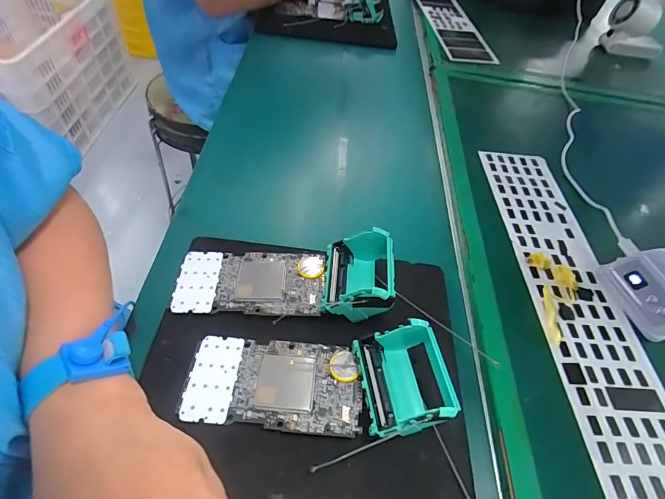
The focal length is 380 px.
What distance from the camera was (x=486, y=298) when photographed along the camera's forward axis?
0.348m

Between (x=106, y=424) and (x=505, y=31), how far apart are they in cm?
77.2

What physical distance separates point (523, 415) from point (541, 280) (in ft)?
0.439

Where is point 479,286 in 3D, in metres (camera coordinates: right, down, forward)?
(0.136, 0.034, 0.352)

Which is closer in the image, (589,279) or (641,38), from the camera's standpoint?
(589,279)

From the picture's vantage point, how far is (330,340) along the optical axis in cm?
30.9

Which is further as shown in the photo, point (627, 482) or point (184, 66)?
point (184, 66)

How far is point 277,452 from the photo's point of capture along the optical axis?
0.861ft

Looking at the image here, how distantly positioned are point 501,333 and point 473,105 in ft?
1.185

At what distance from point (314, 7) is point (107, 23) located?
102.0cm

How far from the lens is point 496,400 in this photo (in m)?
0.293

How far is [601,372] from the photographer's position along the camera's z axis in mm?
316

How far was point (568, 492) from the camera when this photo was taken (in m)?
0.260

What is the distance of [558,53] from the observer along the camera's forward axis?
0.645 meters

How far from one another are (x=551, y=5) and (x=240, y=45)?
0.546 m

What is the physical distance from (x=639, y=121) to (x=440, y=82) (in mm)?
329

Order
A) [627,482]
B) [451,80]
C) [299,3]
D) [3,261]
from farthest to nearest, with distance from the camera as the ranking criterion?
[299,3] > [451,80] > [627,482] > [3,261]

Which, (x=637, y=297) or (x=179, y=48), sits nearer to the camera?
(x=637, y=297)

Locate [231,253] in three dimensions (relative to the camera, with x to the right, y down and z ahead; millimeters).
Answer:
(-94, 3, 351)

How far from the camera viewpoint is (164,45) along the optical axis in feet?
2.266

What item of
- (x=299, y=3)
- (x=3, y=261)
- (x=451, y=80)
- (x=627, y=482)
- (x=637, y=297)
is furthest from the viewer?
(x=299, y=3)

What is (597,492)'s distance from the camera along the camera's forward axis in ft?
0.856

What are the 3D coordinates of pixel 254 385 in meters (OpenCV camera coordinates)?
(-0.058, 0.101, 0.282)
